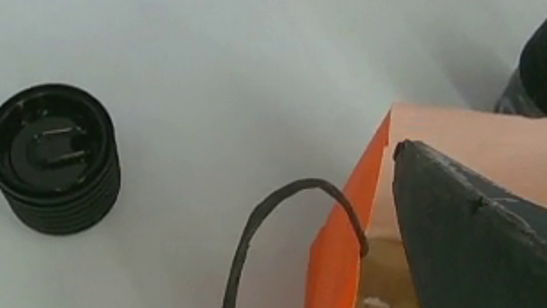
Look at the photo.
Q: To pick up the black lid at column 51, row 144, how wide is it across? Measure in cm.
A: 8.5 cm
